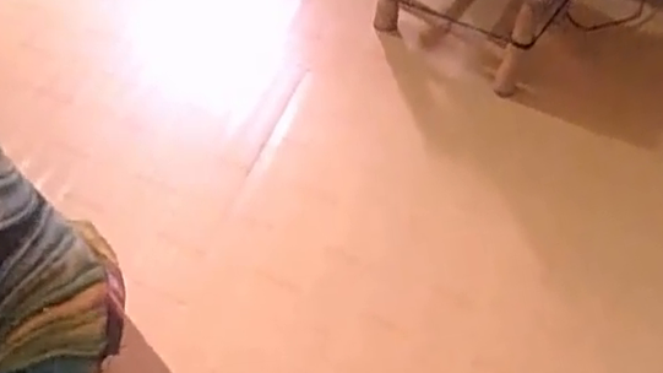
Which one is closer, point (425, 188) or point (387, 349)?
point (387, 349)

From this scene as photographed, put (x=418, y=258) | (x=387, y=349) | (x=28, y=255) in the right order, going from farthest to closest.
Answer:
(x=418, y=258), (x=387, y=349), (x=28, y=255)

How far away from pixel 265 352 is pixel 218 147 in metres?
0.354

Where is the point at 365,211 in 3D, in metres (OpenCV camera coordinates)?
(0.054, 0.038, 1.245)

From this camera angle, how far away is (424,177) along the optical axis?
52.52 inches

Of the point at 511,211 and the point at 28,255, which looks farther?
the point at 511,211

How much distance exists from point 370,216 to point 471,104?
302mm

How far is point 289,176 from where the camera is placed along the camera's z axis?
1254 millimetres

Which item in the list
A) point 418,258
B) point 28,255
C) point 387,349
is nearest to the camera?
point 28,255

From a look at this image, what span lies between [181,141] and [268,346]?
0.372 meters

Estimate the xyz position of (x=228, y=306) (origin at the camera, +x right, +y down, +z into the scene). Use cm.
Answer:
(-14.8, 16.8, 111.3)

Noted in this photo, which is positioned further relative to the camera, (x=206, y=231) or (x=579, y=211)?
(x=579, y=211)

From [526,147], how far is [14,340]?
119.8 centimetres

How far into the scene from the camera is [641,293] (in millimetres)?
1218

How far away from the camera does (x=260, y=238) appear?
3.899 feet

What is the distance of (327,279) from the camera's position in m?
1.167

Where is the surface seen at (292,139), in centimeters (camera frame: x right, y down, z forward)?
(-6.7, -8.0, 128.6)

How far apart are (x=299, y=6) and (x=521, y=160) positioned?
515mm

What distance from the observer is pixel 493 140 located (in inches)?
54.43

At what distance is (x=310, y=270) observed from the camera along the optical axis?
3.845ft

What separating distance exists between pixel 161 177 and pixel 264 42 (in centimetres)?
35.8

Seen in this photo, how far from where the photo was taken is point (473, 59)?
1.335m

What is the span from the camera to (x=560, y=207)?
131.7cm
